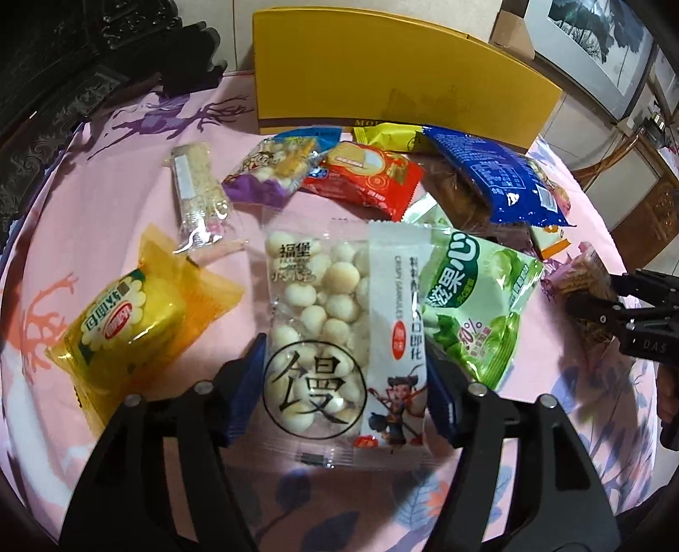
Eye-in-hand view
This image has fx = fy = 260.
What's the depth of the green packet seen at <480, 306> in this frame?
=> 12.2 cm
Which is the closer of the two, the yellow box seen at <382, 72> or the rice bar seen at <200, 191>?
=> the rice bar
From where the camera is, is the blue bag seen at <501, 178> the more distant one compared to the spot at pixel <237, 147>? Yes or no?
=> no
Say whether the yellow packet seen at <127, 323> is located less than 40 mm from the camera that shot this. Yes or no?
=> no
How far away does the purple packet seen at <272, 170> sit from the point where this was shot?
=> 15.3 cm
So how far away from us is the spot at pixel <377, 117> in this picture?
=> 21.0 cm
